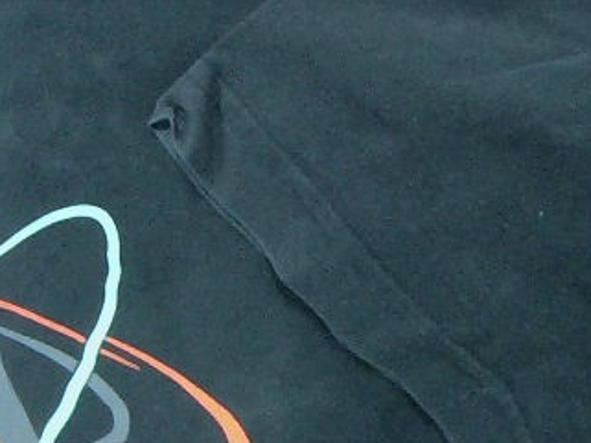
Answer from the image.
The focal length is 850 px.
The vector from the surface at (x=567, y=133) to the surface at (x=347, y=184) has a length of 6.1 centimetres.
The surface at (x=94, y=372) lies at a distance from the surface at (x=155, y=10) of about 10.9 centimetres.
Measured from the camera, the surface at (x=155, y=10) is 25.4 centimetres away.
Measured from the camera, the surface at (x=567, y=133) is 19.1 centimetres away.
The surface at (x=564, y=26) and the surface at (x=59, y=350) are 17.2 centimetres apart.
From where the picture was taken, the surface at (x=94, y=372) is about 25.9 centimetres away.
